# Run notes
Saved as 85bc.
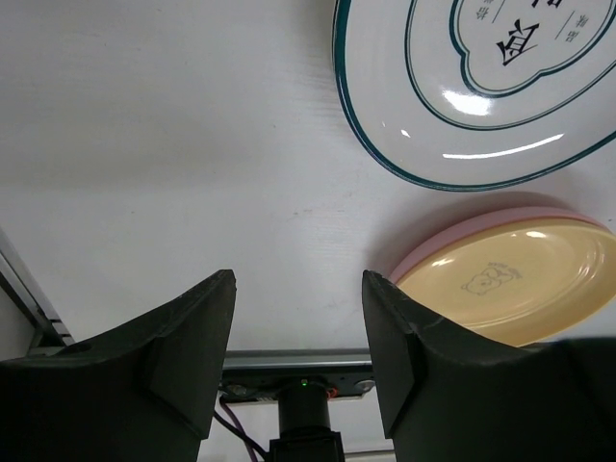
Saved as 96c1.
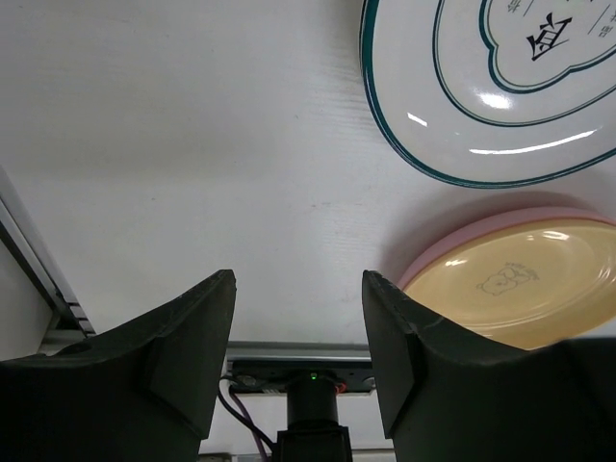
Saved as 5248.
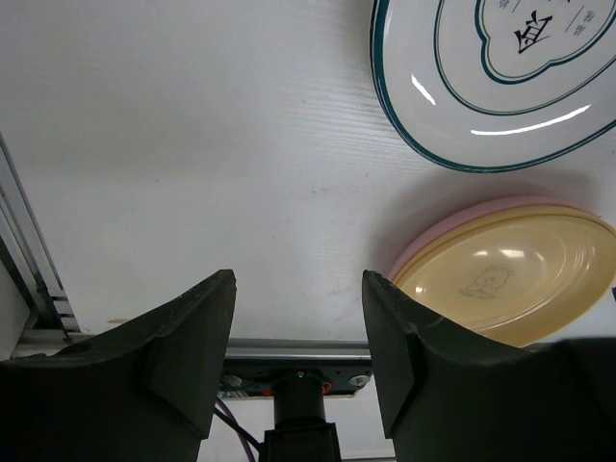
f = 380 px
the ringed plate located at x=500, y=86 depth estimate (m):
0.22
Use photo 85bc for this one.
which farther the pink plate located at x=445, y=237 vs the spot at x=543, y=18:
pink plate located at x=445, y=237
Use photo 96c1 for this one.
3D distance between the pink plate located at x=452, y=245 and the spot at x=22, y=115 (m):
0.28
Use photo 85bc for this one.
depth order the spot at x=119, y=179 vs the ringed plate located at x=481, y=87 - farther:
spot at x=119, y=179
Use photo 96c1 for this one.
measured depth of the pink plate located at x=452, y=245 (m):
0.27
